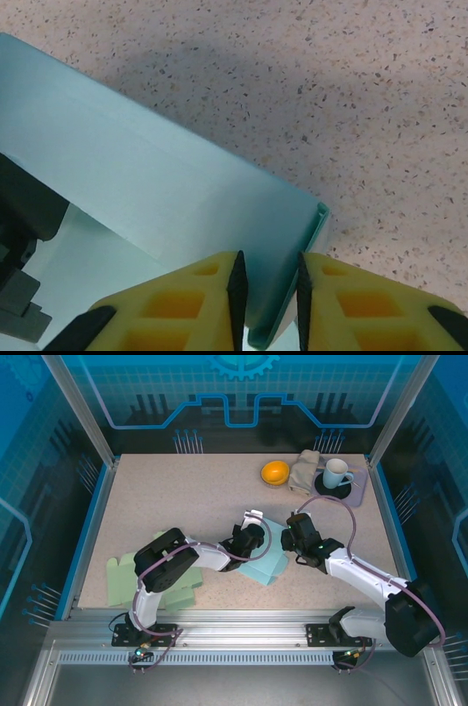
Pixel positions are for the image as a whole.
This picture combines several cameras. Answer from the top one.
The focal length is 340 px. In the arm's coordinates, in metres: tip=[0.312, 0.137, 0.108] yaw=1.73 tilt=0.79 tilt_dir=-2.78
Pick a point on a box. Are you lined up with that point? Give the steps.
Box: at (157, 167)
Going straight down, the gripper lands at: (271, 270)
Error right in the picture ~ -0.036 m
Error up in the picture ~ 0.032 m
Picture right, in the arm's axes = (cos(yaw), sin(yaw)) = (cos(1.73), sin(1.73)) = (-0.159, 0.987)
Picture up, in the arm's axes = (-sin(yaw), cos(yaw)) = (-0.987, -0.159)
Move = error right * picture right + error up * picture up = -0.036 * (-0.159, 0.987) + 0.032 * (-0.987, -0.159) = (-0.026, -0.041) m
Target = tip + move = (0.312, 0.137) + (-0.026, -0.041) = (0.286, 0.096) m
Length of the move = sqrt((-0.026)**2 + (-0.041)**2) = 0.049 m
Lined up (within 0.02 m)? 0.049 >= 0.02, so no
